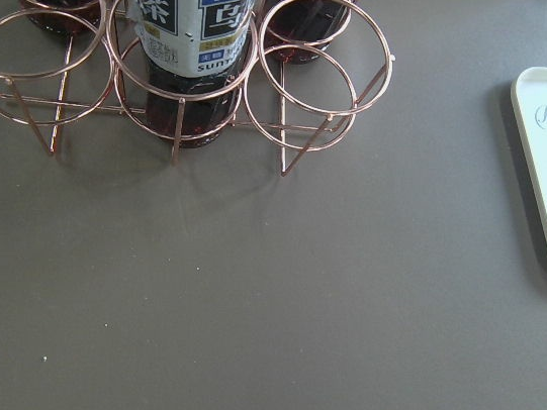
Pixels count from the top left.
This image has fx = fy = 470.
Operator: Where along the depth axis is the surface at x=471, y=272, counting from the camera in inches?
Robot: 16.0 inches.
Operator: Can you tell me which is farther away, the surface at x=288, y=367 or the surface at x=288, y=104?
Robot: The surface at x=288, y=104.
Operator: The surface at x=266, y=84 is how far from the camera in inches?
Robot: 15.9 inches.
